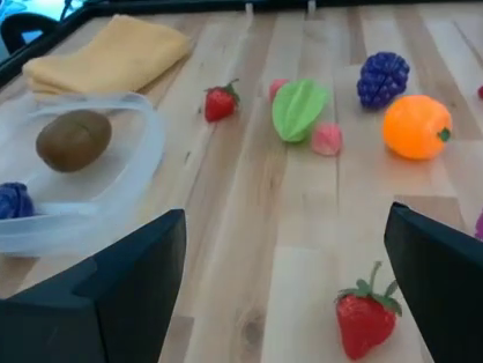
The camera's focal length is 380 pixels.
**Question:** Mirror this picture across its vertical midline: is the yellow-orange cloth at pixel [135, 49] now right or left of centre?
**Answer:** right

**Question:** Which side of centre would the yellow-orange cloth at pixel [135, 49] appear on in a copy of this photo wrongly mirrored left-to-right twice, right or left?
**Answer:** left

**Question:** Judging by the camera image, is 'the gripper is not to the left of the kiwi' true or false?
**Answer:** true

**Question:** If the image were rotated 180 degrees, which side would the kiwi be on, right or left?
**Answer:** right

